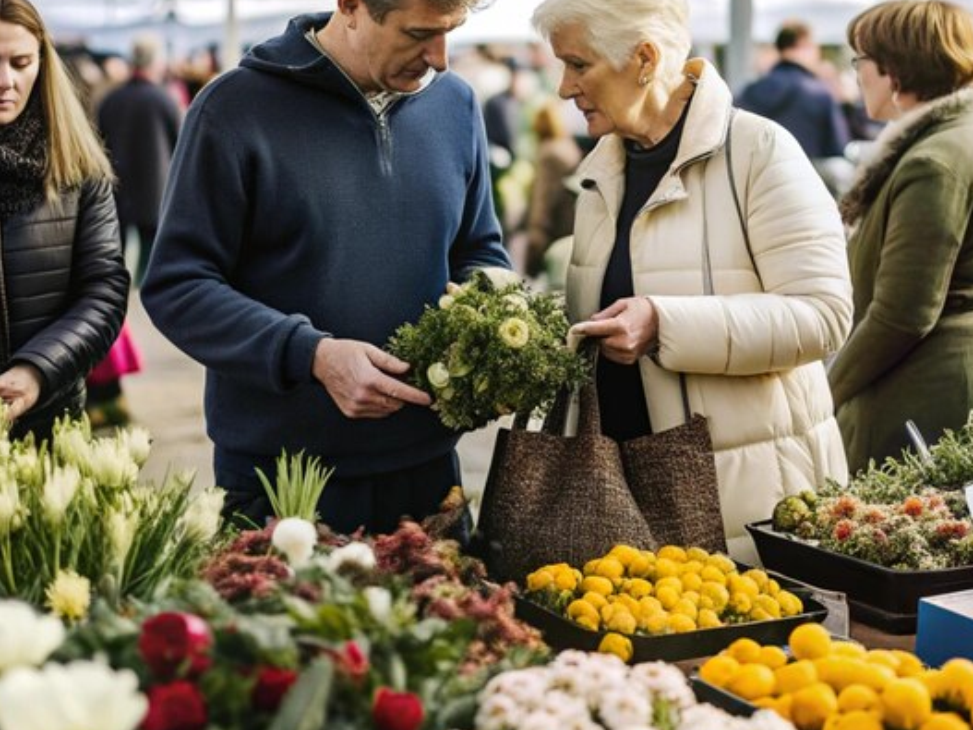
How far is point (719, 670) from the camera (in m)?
1.831
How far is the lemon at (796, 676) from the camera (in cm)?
174.8
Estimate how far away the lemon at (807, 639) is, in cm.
187.0
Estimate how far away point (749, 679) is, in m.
1.759
